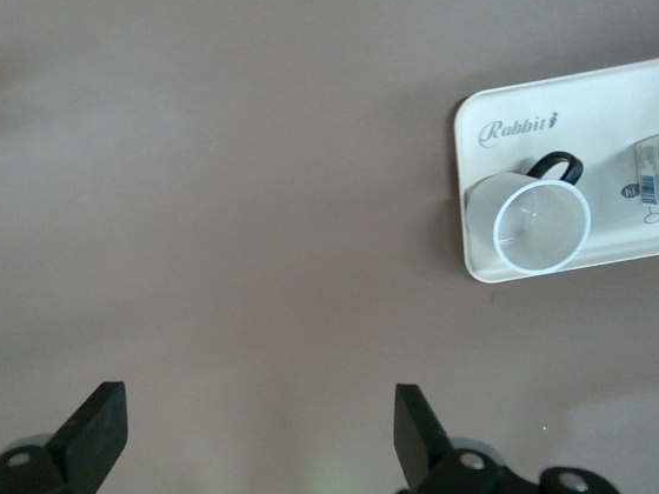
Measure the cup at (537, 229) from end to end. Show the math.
True size: about 10.5 cm
Edges: (516, 173), (554, 271)
Size in pixels = sqrt((554 - 516)^2 + (271 - 173)^2) = 105 px
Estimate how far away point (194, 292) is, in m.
0.550
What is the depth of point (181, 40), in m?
0.474
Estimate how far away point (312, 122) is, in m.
0.497
